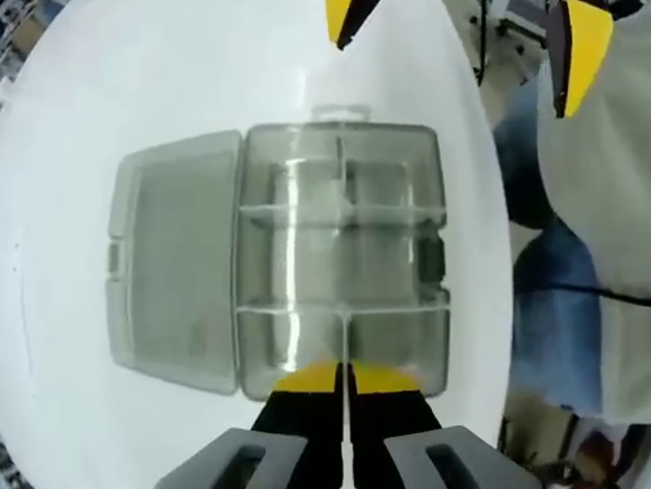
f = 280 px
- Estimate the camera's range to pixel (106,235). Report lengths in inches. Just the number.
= 7.7
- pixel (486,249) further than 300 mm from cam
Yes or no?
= no
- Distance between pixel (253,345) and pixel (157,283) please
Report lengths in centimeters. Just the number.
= 8.9
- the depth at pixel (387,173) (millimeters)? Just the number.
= 194
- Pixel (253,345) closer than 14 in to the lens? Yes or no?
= yes
